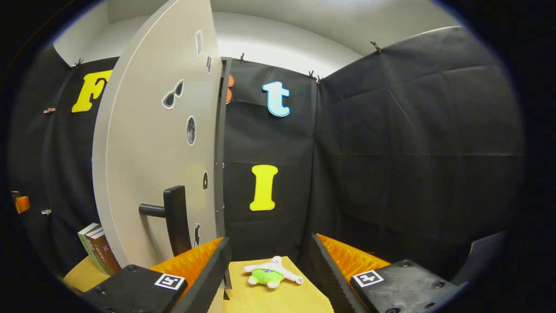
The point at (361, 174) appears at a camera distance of 0.810 meters.
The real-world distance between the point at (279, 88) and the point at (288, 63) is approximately 0.311 meters.
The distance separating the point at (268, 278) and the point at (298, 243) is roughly 0.636 meters.
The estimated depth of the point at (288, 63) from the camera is 1.144 meters.
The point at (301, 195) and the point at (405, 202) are 0.684 meters apart.
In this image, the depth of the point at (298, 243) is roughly 1.113 meters.
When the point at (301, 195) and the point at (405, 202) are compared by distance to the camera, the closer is the point at (405, 202).
